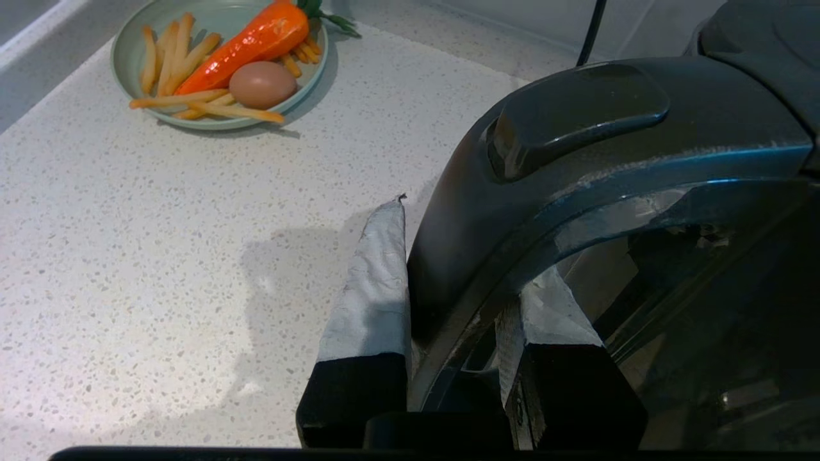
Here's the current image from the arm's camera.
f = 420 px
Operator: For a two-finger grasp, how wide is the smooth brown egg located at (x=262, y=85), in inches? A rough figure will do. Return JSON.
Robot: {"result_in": 2}
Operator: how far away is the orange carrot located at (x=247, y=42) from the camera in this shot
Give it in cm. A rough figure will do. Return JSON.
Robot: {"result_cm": 39}
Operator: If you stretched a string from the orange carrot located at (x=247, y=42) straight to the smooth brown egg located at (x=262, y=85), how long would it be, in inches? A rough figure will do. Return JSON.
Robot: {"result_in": 2}
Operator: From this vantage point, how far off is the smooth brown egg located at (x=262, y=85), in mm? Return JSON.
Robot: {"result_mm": 374}
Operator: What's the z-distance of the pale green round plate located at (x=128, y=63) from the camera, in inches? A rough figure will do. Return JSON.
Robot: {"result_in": 16}
